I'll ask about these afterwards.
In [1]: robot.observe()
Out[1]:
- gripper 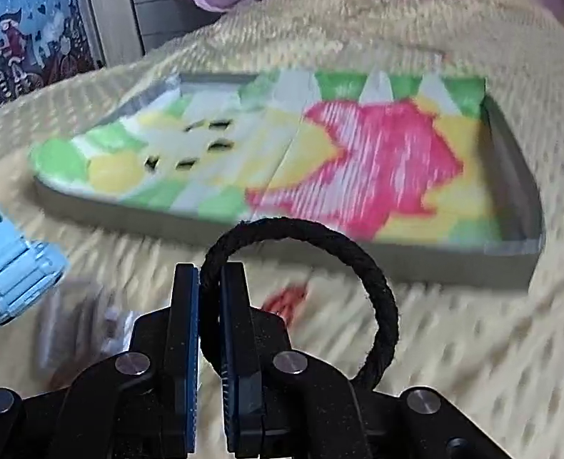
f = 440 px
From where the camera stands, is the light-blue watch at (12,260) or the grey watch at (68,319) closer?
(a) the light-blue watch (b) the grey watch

a

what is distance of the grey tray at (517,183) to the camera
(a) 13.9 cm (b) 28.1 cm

b

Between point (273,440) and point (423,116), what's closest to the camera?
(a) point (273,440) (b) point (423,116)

a

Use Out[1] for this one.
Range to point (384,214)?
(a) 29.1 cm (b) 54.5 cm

a

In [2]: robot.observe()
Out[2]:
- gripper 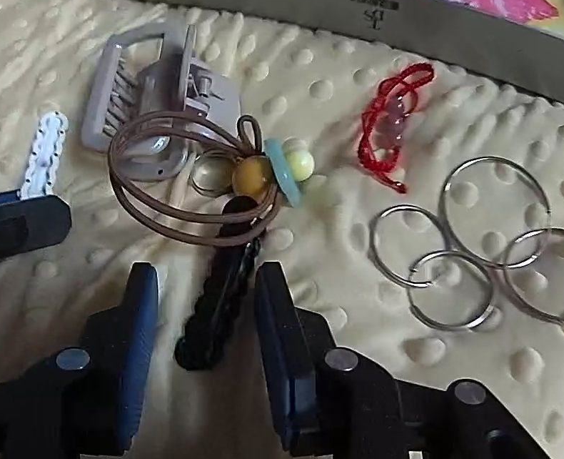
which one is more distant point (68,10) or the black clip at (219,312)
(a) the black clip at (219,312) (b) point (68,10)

b

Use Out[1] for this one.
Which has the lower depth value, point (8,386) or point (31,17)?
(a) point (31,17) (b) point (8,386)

b

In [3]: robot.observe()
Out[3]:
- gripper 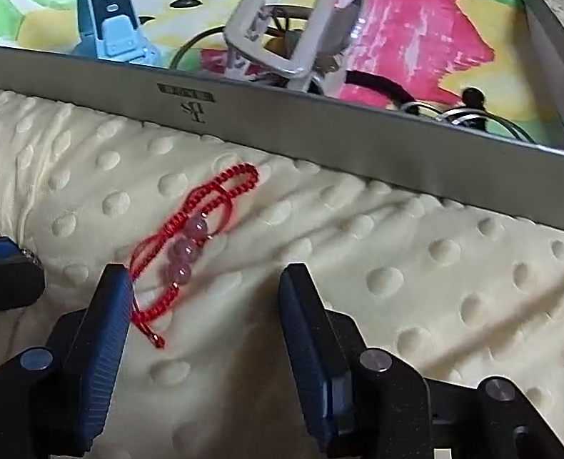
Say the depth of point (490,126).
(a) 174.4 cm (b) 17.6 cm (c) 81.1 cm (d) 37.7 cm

b

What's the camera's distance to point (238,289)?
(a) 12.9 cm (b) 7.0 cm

a

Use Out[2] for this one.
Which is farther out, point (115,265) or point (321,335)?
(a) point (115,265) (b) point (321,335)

a

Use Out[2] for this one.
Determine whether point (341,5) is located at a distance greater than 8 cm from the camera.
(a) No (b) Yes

b

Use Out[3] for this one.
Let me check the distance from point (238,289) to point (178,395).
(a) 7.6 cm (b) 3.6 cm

b

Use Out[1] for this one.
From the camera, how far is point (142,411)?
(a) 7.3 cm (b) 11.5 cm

a

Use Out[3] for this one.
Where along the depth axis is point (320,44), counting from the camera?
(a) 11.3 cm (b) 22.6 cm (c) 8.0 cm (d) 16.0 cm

d

